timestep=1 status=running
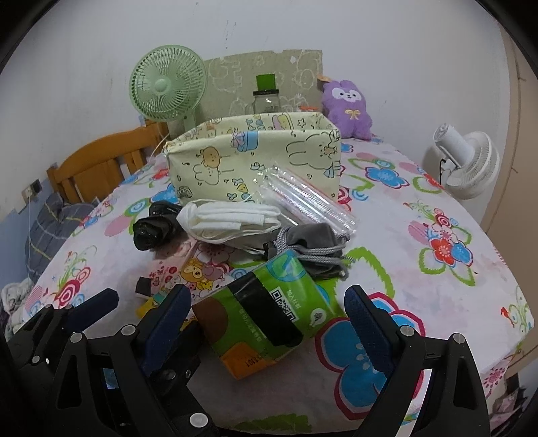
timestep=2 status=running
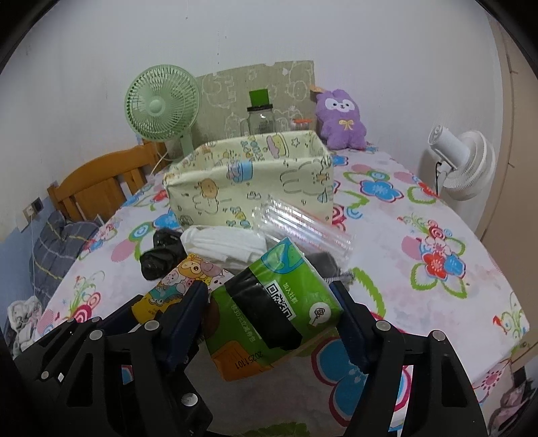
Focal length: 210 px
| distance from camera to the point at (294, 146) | 32cm. |
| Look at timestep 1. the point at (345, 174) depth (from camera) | 32cm. |
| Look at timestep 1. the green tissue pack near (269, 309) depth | 11cm. |
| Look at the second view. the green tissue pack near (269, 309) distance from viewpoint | 10cm. |
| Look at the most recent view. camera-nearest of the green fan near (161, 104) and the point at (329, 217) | The point at (329, 217). |
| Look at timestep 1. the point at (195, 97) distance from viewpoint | 42cm. |
